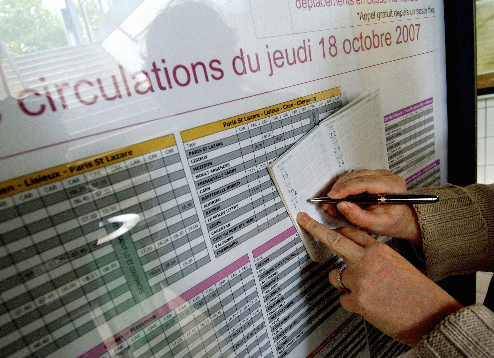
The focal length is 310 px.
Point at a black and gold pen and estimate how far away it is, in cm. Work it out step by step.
Location: (381, 199)
Endpoints: (308, 201), (438, 199)
Size in the image = sqrt((438 - 308)^2 + (201 - 199)^2) = 130 px
Real size ≈ 13.5 cm
Depth = focal length * real size / size in the image = 310 * 13.5 / 130 = 32.2 cm
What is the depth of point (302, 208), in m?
0.310
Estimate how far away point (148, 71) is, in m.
0.218
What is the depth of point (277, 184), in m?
0.289
